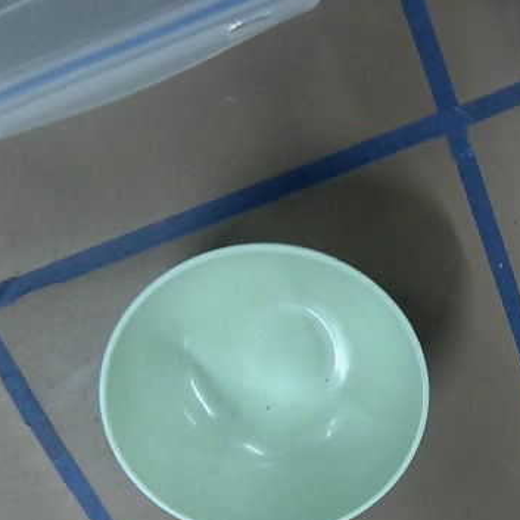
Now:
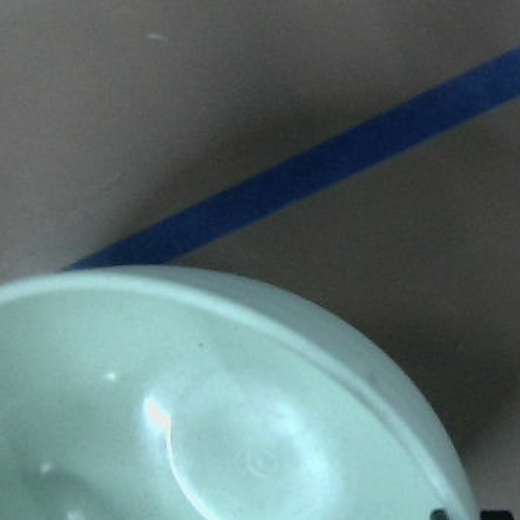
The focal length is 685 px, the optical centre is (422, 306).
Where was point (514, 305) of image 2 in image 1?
[412, 254]
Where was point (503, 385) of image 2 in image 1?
[404, 299]
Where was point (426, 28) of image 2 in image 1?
[373, 107]
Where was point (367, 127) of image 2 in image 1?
[339, 154]
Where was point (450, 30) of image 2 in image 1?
[385, 109]
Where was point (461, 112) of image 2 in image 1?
[389, 150]
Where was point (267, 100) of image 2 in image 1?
[287, 136]
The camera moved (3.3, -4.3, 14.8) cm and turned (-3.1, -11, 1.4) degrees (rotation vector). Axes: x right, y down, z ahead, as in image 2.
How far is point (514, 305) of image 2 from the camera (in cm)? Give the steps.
Same point in image 1: (412, 254)
Lens distortion: small
Corrected for the turn = (412, 254) rotated by (3.1, 11, -1.4) degrees = (543, 214)
Parallax in y = 214 − 305 = -91 px
Pixels from centre = 214 − 306 = -92 px
Depth = (focal length × move down − pixels from centre × move ahead) ÷ parallax = (685 × (-4.3) − (-92) × 14.8) ÷ (-91) = (-2945.5 − (-1361.6)) ÷ (-91) = -1583.9 ÷ (-91) = 17.4 cm
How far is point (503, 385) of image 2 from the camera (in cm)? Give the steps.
Same point in image 1: (404, 299)
Lens distortion: small
Corrected for the turn = (404, 299) rotated by (3.1, 11, -1.4) degrees = (536, 260)
Parallax in y = 260 − 385 = -125 px
Pixels from centre = 260 − 306 = -46 px
Depth = (focal length × move down − pixels from centre × move ahead) ÷ parallax = (685 × (-4.3) − (-46) × 14.8) ÷ (-125) = (-2945.5 − (-680.8)) ÷ (-125) = -2264.7 ÷ (-125) = 18.1 cm
